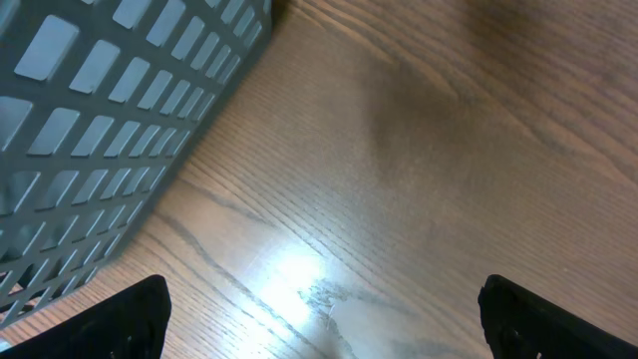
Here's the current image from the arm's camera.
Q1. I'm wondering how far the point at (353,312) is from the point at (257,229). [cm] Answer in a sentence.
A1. The Euclidean distance from the point at (257,229) to the point at (353,312) measures 11.7 cm.

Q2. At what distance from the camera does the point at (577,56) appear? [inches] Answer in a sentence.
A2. In camera coordinates, the point at (577,56) has a depth of 10.6 in.

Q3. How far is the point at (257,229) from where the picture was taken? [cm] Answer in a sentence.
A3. The point at (257,229) lies at roughly 31.0 cm from the camera.

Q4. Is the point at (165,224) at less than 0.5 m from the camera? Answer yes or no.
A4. Yes.

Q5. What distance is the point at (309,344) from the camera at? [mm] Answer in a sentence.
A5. Looking through the camera, the point at (309,344) is about 302 mm away.

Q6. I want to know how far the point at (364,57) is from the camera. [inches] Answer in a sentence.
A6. The camera sees the point at (364,57) at a depth of 11.7 in.

